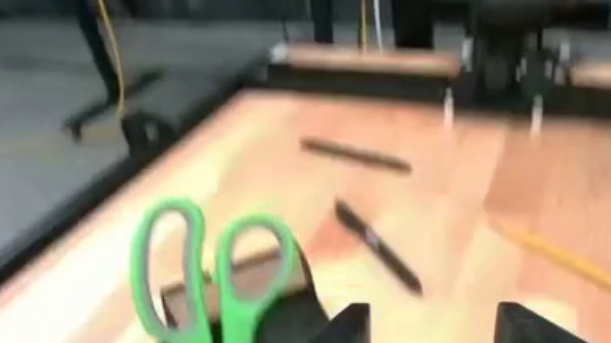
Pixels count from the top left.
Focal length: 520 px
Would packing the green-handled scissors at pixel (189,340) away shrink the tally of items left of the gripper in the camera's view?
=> yes
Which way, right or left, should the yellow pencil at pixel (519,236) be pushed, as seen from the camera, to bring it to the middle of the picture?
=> left
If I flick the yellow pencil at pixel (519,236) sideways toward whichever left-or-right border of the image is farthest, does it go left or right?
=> left
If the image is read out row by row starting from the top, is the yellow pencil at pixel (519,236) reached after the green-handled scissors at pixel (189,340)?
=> no
